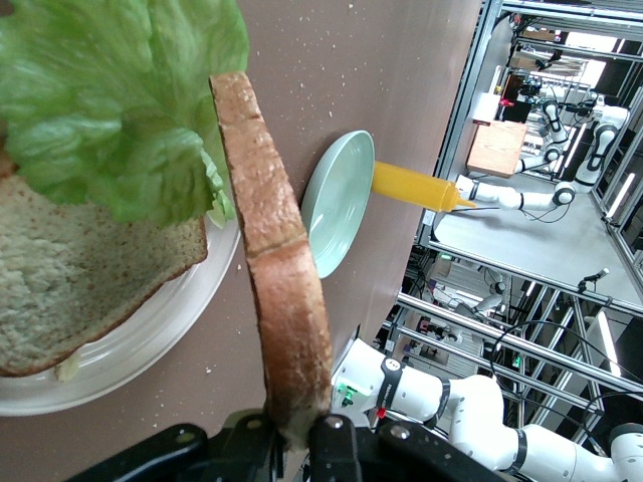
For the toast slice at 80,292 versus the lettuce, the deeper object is the toast slice.
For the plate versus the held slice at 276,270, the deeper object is the plate.
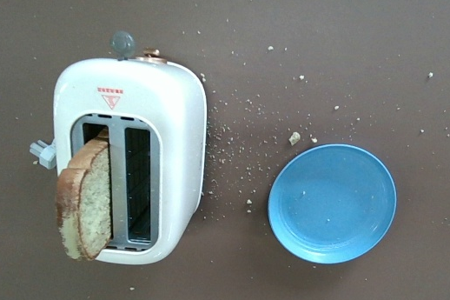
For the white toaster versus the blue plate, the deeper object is the blue plate.
